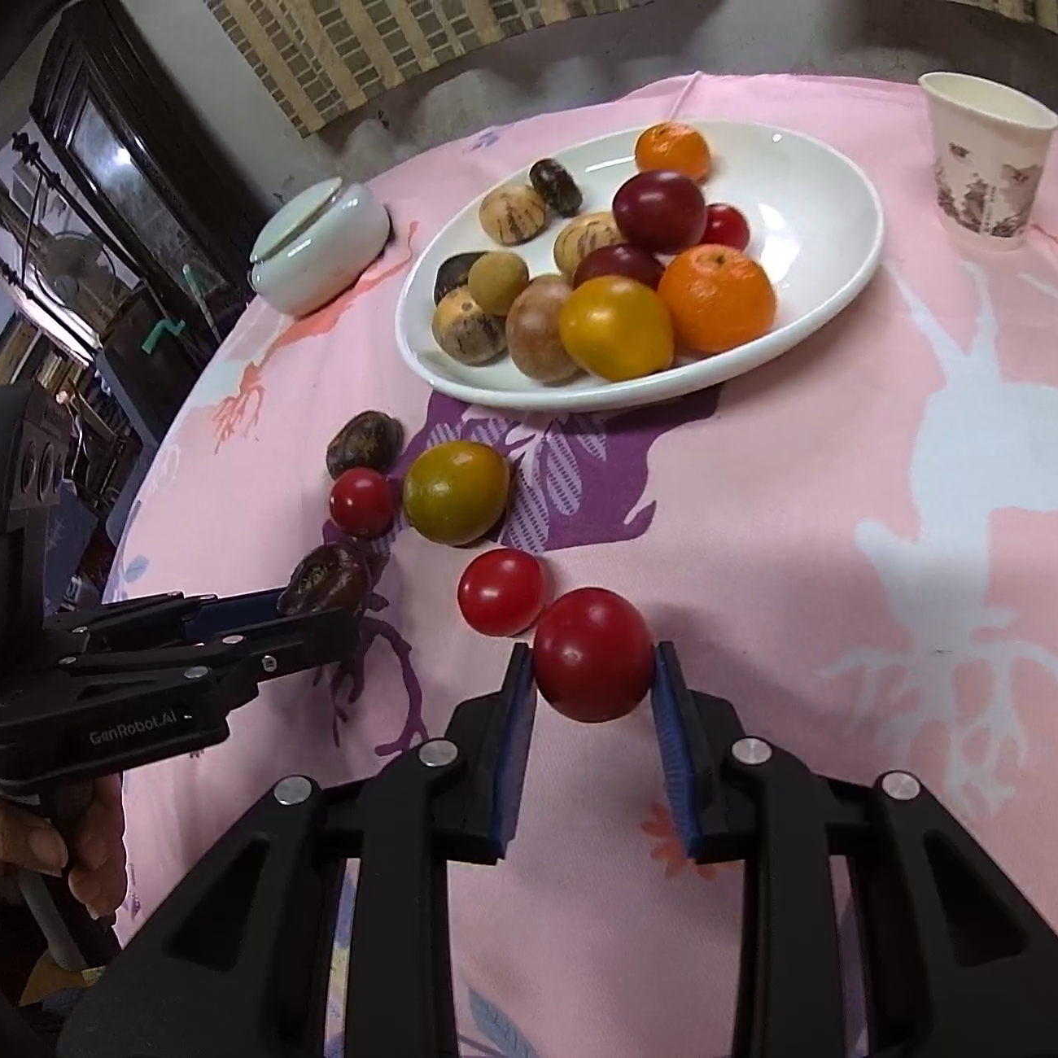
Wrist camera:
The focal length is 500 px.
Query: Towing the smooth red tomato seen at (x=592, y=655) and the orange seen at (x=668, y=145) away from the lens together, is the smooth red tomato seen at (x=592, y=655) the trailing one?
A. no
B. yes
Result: B. yes
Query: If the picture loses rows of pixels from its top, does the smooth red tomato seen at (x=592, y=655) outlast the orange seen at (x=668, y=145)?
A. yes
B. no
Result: A. yes
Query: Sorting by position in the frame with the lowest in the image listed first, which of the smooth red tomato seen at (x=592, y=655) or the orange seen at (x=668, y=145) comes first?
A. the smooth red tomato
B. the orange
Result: A. the smooth red tomato
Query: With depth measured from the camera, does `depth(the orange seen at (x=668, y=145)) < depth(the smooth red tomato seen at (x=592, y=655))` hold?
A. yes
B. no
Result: B. no
